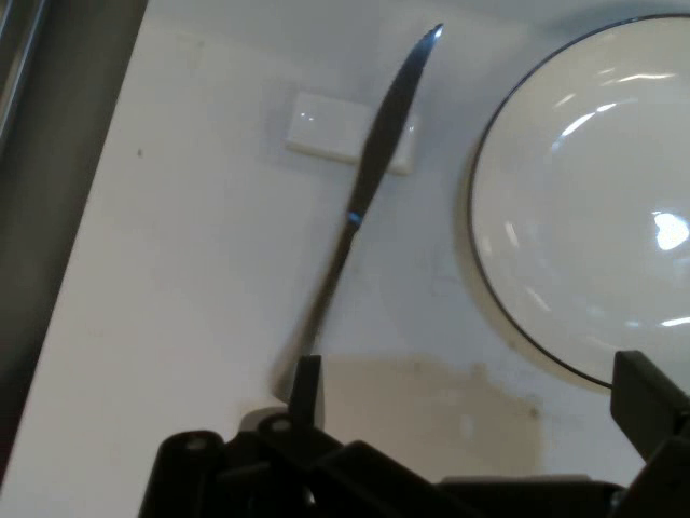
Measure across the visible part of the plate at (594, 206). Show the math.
True size ≈ 16.9 cm
Opposite edges: (578, 41), (578, 373)
Size in pixels = 373 - 41 = 332 px
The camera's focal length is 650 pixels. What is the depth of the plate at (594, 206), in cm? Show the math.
Distance = focal length * true size / size in pixels = 650 * 16.9 / 332 = 33.1 cm
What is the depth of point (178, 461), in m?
0.12
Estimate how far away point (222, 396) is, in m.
0.39
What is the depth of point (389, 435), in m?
0.37
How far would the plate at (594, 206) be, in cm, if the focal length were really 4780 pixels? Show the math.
Distance = focal length * true size / size in pixels = 4780 * 16.9 / 332 = 243.3 cm
